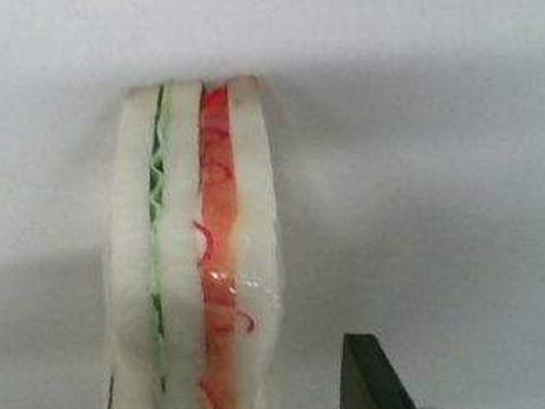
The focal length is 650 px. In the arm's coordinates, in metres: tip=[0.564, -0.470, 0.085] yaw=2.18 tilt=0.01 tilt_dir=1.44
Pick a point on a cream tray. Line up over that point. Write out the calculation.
Cream tray: pixel (503, 142)
Where the gripper would land: (156, 328)
Offset right in the picture ~ 0.124 m
Offset up in the picture ~ 0.034 m
Picture right, in the arm's axes = (cos(yaw), sin(yaw)) = (cos(2.18), sin(2.18)) = (-0.572, 0.820)
Picture up, in the arm's axes = (-sin(yaw), cos(yaw)) = (-0.820, -0.572)
Move = offset right * picture right + offset up * picture up = 0.124 * (-0.572, 0.820) + 0.034 * (-0.820, -0.572) = (-0.099, 0.082) m
New position = tip + move = (0.564, -0.470) + (-0.099, 0.082) = (0.465, -0.388) m
Distance to move = sqrt((-0.099)**2 + 0.082**2) = 0.129 m
Lined up before moving (within 0.02 m)? 0.129 >= 0.02, so no
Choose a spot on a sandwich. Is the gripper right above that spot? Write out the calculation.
Sandwich: pixel (195, 295)
Where the gripper would land: (156, 328)
Offset right in the picture ~ 0.010 m
Offset up in the picture ~ 0.009 m
Picture right, in the arm's axes = (cos(yaw), sin(yaw)) = (cos(2.18), sin(2.18)) = (-0.572, 0.820)
Picture up, in the arm's axes = (-sin(yaw), cos(yaw)) = (-0.820, -0.572)
Move = offset right * picture right + offset up * picture up = 0.010 * (-0.572, 0.820) + 0.009 * (-0.820, -0.572) = (-0.013, 0.003) m
New position = tip + move = (0.564, -0.470) + (-0.013, 0.003) = (0.551, -0.467) m
Distance to move = sqrt((-0.013)**2 + 0.003**2) = 0.013 m
Lined up (within 0.02 m)? 0.013 < 0.02, so yes
